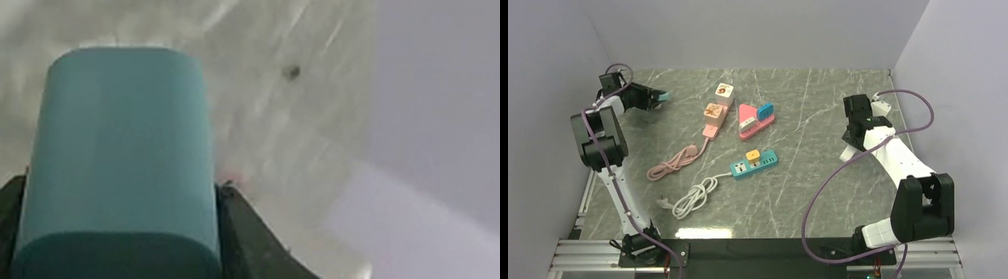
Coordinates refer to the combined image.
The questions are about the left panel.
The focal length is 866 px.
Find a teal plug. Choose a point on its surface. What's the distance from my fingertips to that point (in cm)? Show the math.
Where the fingertips would meet: pixel (130, 200), depth ~ 14.9 cm
Teal plug: pixel (115, 247), depth ~ 11.1 cm
Ahead = object depth - fingertip depth = 11.1 - 14.9 = -3.8 cm
Right of the fingertips ~ 0.0 cm
Down from the fingertips ~ 0.2 cm
Total distance = sqrt(ahead**2 + right**2 + down**2) = sqrt((-3.8)**2 + 0.0**2 + 0.2**2) = 3.8 cm
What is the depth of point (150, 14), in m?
0.259
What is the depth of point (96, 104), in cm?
13.4
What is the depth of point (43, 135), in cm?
13.1
